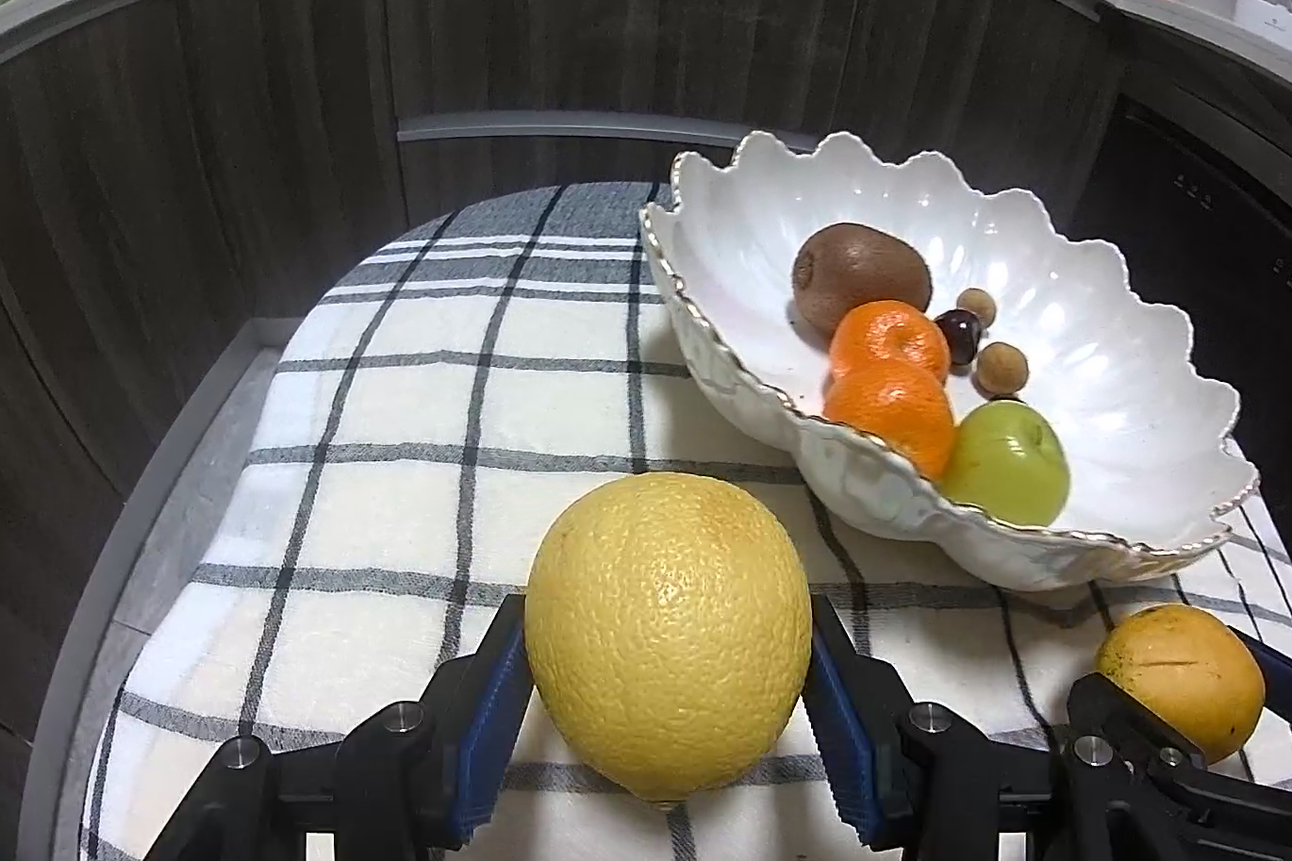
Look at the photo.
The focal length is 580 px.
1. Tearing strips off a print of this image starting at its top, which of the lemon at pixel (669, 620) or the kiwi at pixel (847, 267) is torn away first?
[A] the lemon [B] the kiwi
B
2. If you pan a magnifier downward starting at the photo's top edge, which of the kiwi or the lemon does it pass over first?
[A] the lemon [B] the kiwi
B
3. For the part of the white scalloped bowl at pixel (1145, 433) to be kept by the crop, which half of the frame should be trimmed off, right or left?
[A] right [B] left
B
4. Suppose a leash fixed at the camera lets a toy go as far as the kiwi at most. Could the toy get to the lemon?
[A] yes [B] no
A
